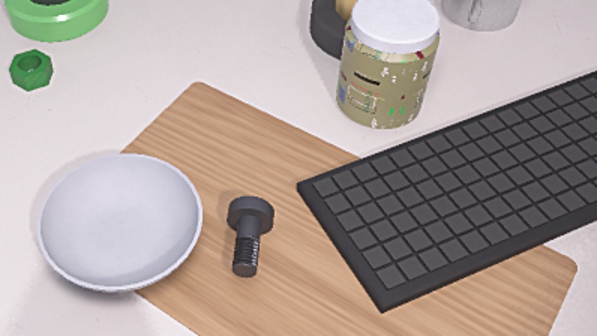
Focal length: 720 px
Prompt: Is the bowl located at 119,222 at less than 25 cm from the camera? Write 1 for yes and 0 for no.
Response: 0

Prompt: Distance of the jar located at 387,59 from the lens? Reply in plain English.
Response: The camera's distance to the jar located at 387,59 comes out to 62.4 cm.

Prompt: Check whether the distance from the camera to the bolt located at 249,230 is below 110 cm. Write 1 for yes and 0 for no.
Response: 1

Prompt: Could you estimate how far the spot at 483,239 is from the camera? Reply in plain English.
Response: Measured from the camera, the spot at 483,239 is 60.4 cm away.

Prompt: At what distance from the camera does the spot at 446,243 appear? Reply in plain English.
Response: In this image, the depth of the spot at 446,243 is roughly 59.5 cm.

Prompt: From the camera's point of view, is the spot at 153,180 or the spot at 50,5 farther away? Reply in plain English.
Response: Ranking the spot at 50,5 and the spot at 153,180 by depth, the farther comes out as the spot at 50,5.

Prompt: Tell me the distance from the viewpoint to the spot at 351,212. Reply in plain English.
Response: Looking through the camera, the spot at 351,212 is about 60.7 cm away.

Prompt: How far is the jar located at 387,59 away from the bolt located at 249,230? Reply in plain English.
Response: The actual distance between the jar located at 387,59 and the bolt located at 249,230 is close to 18.8 cm.

